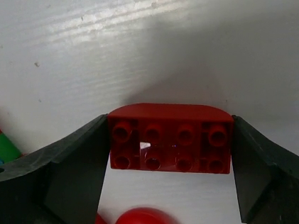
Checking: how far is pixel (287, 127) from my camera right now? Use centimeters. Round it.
15 cm.

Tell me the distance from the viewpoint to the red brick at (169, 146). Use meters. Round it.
0.14 m.

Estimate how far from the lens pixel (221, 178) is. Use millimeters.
171 mm.

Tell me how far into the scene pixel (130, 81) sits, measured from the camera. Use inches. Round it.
6 in.

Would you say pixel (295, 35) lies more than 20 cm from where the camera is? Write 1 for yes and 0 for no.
0

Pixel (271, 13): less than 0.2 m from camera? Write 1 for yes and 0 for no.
1

